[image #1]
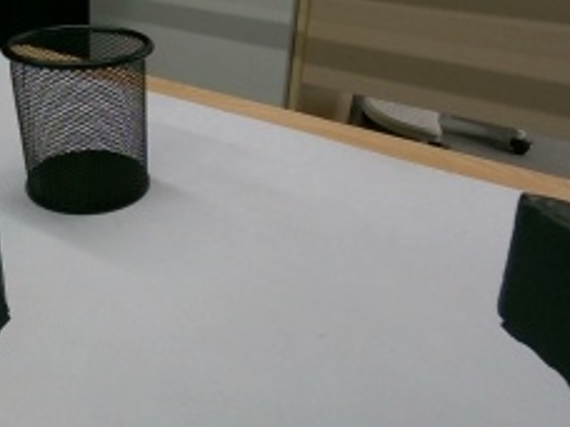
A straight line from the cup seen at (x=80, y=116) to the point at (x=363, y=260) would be 17.8 centimeters long.
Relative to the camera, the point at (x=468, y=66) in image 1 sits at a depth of 139.3 centimeters.
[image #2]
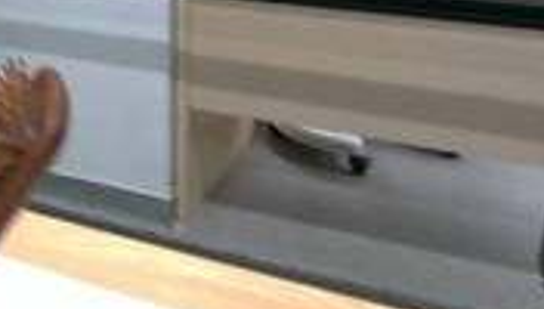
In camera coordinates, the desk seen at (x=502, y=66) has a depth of 135.7 centimeters.
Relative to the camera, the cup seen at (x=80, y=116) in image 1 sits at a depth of 29.0 centimeters.
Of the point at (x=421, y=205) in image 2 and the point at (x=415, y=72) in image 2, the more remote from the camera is the point at (x=421, y=205) in image 2.
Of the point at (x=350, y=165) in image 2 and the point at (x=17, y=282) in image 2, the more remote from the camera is the point at (x=350, y=165) in image 2.
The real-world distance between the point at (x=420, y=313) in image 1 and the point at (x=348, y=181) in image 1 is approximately 14.3 centimeters.
